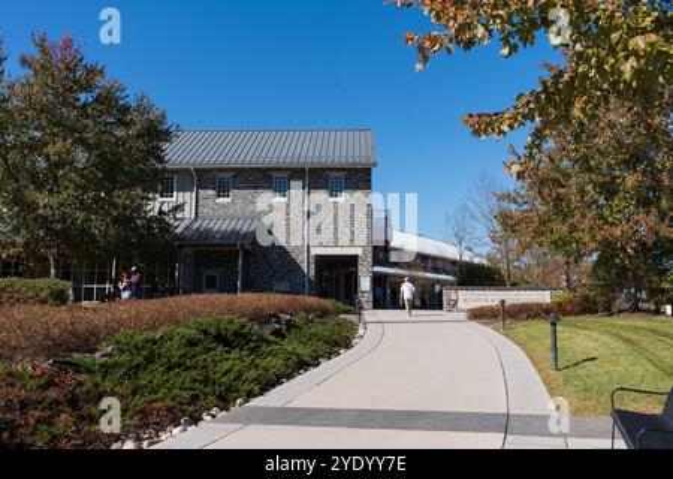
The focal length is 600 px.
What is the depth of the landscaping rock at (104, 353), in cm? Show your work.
Endpoints: (94, 357), (117, 348)
Real span ≈ 33.6 cm
Apparent span = √((117 - 94)² + (357 - 348)²) = 25 px
Distance = focal length × real span / apparent span = 600 × 33.6 / 25 = 806.4 cm
